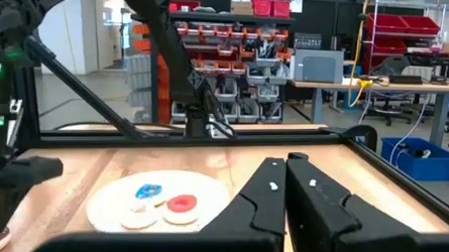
the donut at pixel x=180, y=215 measured width: 0.036 meters
the donut at pixel x=180, y=215 range from camera: 0.439 meters
camera depth of the white plate at pixel x=184, y=182: 0.531 meters
line length the white plate at pixel x=184, y=182 to the donut at pixel x=180, y=215: 0.095 meters
